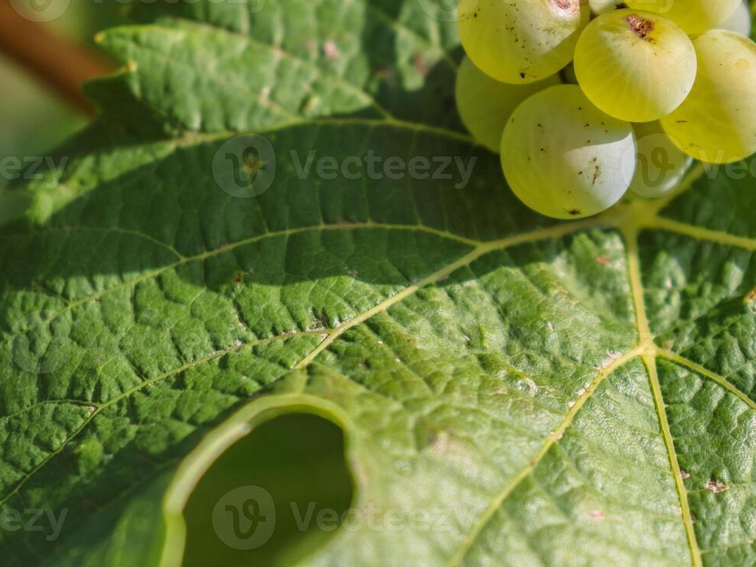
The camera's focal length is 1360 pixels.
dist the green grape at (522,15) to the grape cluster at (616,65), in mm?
11 millimeters
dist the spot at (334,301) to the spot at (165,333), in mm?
18 millimeters
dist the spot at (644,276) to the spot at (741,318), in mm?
13 millimeters
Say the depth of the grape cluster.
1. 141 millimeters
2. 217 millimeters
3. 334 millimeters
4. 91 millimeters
1
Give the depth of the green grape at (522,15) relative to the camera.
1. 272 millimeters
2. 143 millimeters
2
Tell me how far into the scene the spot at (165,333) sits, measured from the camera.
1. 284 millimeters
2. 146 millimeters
2
